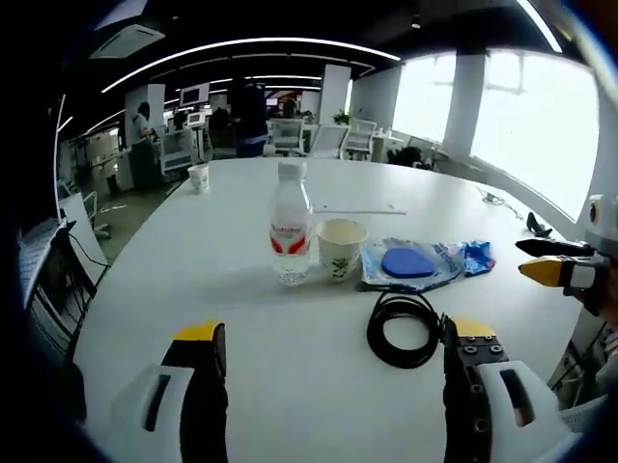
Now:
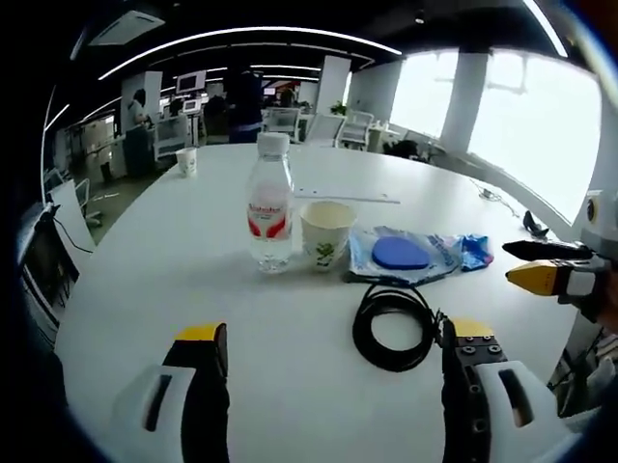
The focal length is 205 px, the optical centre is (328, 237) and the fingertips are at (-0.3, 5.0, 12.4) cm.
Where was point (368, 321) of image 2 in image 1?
[380, 325]
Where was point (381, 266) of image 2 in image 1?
[391, 276]
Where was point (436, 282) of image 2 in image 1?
[441, 288]
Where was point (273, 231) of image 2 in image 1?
[294, 249]
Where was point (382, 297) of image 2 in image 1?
[393, 303]
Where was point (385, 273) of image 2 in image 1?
[394, 282]
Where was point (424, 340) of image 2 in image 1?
[430, 341]
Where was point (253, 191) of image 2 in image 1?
[274, 212]
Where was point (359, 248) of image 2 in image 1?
[370, 260]
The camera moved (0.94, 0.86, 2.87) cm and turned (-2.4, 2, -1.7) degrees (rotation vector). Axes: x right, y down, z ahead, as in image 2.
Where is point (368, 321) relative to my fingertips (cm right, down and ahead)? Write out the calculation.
Match in image 1: (380, 325)
Lens distortion: small
Without the rotation = (380, 325) rotated by (2.4, -2, 1.7) degrees = (369, 316)
Disparity in y = 316 - 321 = -5 px, too small to triangulate
Estimated depth ~ 22.1 cm
Right of the camera ~ 4.7 cm
Down from the camera ~ 9.8 cm
Offset = (right, down, depth) - fingertips = (4.7, 9.8, 22.1) - (-0.3, 5.0, 12.4) = (5.0, 4.8, 9.7) cm
Would closing now pinch that exact spot? no
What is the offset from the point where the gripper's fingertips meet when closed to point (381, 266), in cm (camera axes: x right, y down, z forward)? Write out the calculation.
Match in image 1: (391, 276)
Lens distortion: small
Without the rotation = (391, 276) rotated by (2.4, -2, 1.7) degrees = (382, 269)
Disparity in y = 269 - 266 = 3 px, too small to triangulate
Estimated depth ~ 30.5 cm
Right of the camera ~ 8.3 cm
Down from the camera ~ 4.4 cm
Offset = (right, down, depth) - fingertips = (8.3, 4.4, 30.5) - (-0.3, 5.0, 12.4) = (8.6, -0.6, 18.1) cm
Would closing now pinch that exact spot? no
